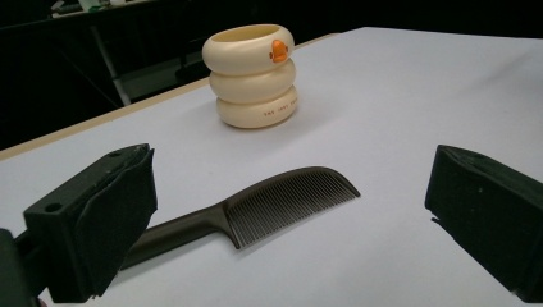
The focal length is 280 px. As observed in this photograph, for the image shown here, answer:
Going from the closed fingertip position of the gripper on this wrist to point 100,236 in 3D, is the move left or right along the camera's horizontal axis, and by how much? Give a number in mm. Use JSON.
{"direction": "left", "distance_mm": 51}

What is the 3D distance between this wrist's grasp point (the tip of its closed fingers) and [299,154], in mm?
158

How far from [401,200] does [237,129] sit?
0.633 ft

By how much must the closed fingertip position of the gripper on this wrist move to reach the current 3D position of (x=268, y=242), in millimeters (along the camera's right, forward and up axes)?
(-12, 75, -54)

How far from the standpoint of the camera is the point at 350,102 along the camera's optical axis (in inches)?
13.80

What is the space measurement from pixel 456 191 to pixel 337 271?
0.11m

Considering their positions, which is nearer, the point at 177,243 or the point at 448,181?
the point at 448,181

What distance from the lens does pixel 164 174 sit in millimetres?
268

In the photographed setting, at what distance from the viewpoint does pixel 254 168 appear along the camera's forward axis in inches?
10.22

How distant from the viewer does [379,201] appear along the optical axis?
20.7 cm

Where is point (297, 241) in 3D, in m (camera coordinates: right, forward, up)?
(0.018, 0.185, -0.059)

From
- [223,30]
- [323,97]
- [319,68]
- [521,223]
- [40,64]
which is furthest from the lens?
[40,64]

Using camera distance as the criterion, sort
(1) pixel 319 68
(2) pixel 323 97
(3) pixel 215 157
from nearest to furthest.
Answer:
(3) pixel 215 157 → (2) pixel 323 97 → (1) pixel 319 68

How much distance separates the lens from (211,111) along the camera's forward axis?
0.38m

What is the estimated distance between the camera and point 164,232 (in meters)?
0.19

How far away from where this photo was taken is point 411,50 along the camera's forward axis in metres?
0.49

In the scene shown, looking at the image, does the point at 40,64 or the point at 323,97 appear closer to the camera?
the point at 323,97

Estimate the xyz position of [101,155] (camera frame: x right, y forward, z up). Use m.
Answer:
(-0.197, 0.322, -0.003)

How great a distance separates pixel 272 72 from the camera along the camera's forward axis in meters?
0.29

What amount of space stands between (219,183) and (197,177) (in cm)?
2.6

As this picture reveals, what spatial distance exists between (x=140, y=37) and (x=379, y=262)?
6.442 feet

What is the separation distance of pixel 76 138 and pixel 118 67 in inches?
54.51

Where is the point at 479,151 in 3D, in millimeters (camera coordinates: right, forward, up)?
(183, 241, 1)

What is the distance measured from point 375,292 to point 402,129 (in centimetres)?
18.4

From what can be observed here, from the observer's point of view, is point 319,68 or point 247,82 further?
point 319,68

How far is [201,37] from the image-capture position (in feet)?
3.36

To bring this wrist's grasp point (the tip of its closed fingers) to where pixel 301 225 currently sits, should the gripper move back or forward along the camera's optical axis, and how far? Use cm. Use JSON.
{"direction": "forward", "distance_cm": 8.4}
